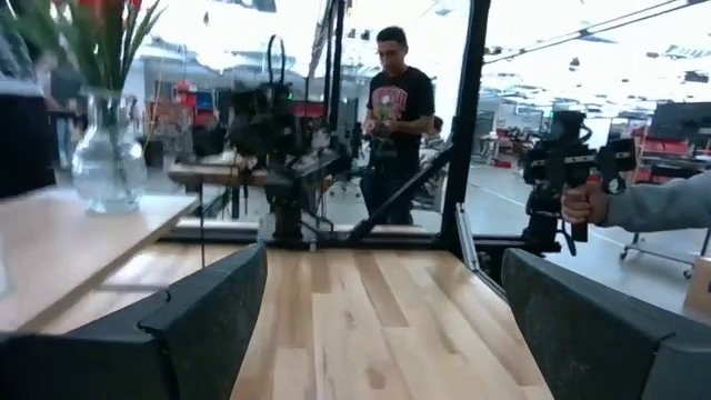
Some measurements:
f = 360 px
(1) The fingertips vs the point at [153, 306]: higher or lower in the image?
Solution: higher
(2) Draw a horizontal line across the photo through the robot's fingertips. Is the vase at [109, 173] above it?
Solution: yes
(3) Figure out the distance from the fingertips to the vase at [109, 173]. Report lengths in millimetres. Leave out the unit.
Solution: 433
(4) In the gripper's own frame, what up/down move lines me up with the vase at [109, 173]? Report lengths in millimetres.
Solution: 55 down
